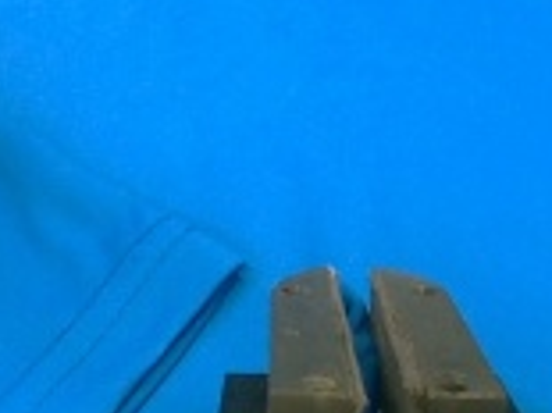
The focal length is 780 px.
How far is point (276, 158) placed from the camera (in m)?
0.16

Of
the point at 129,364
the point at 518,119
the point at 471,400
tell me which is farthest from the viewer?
the point at 518,119

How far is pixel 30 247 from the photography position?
0.15 m

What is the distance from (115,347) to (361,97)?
7.6 cm

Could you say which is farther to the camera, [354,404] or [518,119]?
[518,119]

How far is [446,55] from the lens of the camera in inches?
7.02

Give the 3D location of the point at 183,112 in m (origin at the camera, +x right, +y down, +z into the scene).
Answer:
(-0.020, -0.020, 0.172)

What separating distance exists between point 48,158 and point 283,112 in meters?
0.05

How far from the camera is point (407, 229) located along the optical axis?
15.3 cm

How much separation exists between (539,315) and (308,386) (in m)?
0.08

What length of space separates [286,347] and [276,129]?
8.6cm

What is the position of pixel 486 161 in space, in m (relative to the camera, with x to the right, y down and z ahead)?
(0.043, -0.009, 0.161)

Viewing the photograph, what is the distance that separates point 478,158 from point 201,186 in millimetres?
58

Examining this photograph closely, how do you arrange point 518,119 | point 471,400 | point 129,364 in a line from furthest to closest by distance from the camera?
point 518,119
point 129,364
point 471,400

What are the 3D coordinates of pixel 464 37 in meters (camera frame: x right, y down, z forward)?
(0.043, -0.038, 0.181)

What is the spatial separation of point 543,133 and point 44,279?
10.6 centimetres

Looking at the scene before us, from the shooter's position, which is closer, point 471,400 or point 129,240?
point 471,400

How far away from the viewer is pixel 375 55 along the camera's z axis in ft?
0.59

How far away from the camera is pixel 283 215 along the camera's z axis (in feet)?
0.51

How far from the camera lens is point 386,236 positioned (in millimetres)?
152

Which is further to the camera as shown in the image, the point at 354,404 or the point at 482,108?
the point at 482,108

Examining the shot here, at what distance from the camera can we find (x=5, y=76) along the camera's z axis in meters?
0.18

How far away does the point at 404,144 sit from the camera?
0.17m
